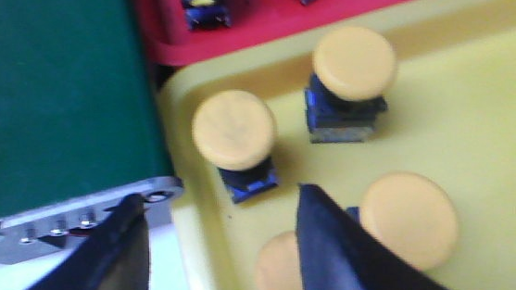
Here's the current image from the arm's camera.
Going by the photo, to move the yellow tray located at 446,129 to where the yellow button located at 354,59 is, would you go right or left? left
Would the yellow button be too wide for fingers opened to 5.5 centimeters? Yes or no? no
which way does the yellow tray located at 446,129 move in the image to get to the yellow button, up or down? up
